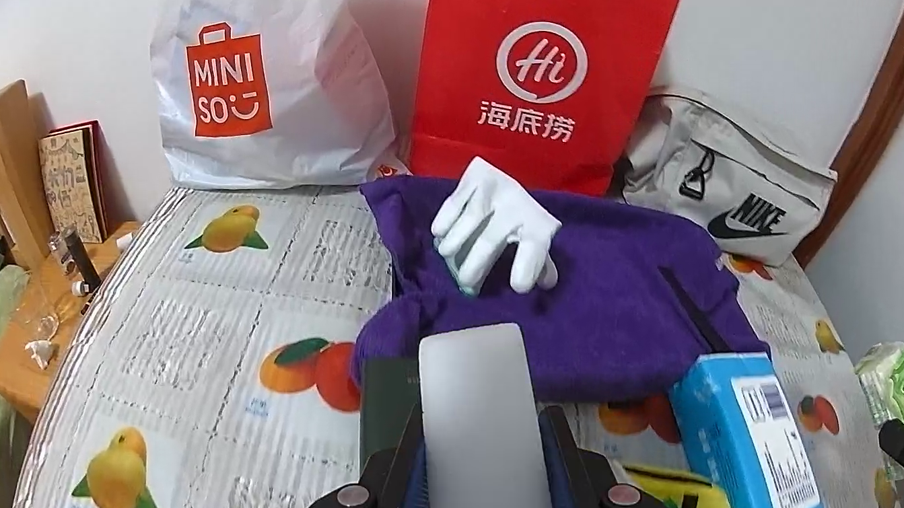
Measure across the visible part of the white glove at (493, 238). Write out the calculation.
Actual size: about 11.1 cm
Edge pixels: (442, 204), (556, 280)
Apparent size = sqrt((556 - 442)^2 + (280 - 204)^2) = 137 px
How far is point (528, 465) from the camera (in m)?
0.095
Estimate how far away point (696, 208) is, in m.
0.438
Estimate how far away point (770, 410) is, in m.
0.252
